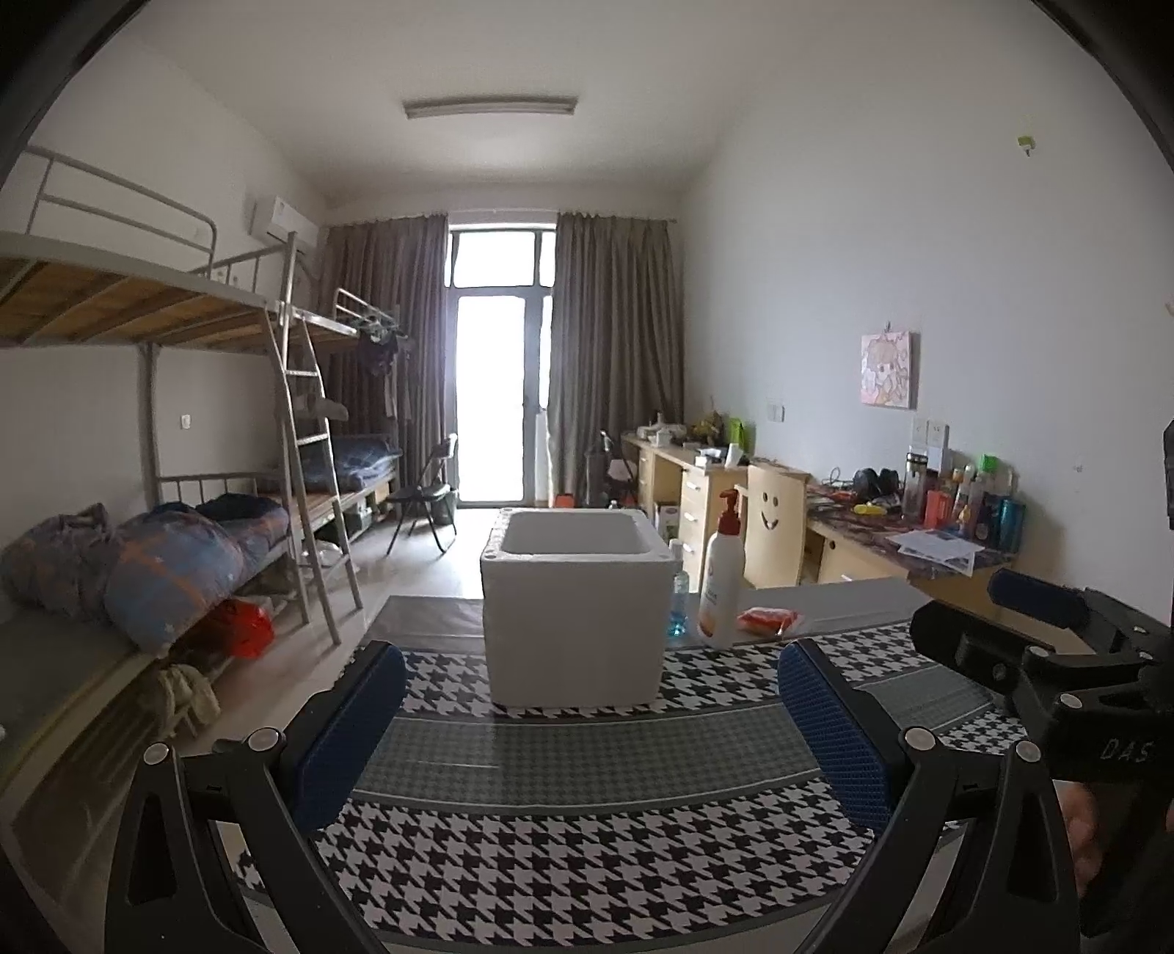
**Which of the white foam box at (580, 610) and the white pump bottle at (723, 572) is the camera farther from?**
The white pump bottle sits farther back.

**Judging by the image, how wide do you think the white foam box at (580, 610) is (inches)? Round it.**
My estimate is 7 in.

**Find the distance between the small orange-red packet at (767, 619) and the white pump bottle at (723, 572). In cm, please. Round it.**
12 cm or so.

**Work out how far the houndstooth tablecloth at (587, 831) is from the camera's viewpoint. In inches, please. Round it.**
Maybe 11 in.

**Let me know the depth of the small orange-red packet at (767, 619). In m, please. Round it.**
Its depth is about 0.57 m.

